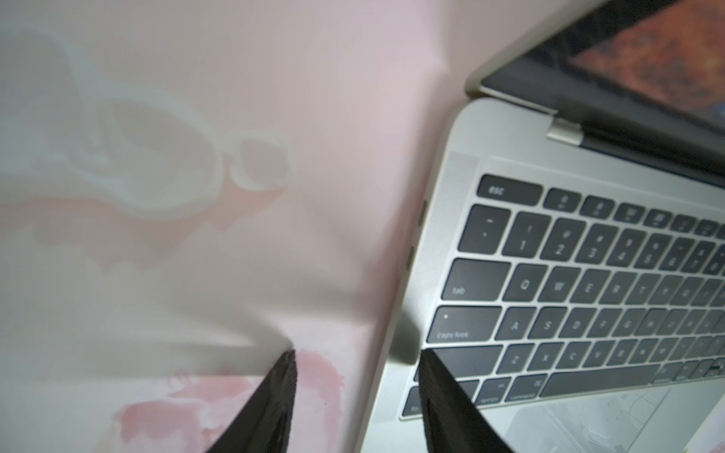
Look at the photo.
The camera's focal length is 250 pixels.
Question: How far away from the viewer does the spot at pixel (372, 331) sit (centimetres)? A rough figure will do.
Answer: 9

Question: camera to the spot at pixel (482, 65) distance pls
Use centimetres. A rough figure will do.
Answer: 7

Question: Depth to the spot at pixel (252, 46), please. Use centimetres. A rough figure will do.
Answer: 6

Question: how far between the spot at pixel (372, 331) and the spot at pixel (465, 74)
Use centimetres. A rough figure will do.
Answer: 8

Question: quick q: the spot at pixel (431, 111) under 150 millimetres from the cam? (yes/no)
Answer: yes

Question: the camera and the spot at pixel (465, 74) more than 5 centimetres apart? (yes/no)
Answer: yes

